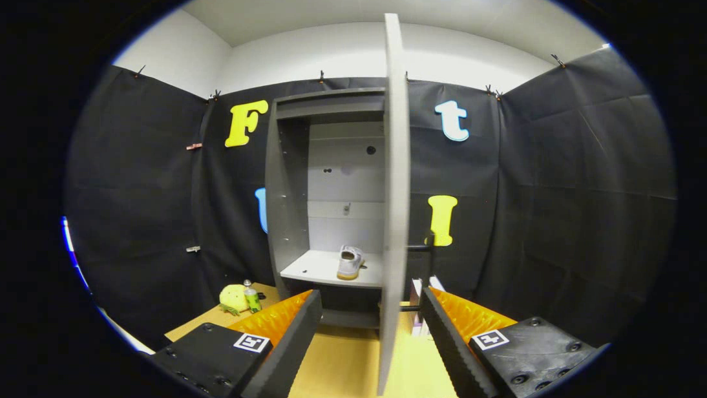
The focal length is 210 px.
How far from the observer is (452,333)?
2.94 inches

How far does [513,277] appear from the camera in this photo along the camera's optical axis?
76.3 centimetres

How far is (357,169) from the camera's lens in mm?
814

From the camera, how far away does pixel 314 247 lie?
2.846 feet

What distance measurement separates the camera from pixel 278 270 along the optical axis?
0.59 meters

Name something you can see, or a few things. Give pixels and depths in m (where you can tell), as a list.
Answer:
- door (394,207)
- cabinet (287,188): 0.682 m

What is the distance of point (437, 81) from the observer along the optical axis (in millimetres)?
938

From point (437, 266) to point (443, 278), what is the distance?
0.10 meters

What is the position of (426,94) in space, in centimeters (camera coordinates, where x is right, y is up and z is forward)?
(36.7, 63.5, 94.0)

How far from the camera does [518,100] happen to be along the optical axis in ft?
2.41

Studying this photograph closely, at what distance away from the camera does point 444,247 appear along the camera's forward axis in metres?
0.99

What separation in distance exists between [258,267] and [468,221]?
1.16 m

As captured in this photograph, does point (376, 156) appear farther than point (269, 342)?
Yes

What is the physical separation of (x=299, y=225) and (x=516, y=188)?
1.02 m

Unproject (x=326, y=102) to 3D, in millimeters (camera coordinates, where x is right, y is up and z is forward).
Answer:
(-86, 321, 554)

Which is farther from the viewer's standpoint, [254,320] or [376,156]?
[376,156]

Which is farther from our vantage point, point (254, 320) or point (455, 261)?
point (455, 261)

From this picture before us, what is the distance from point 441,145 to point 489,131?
0.32m
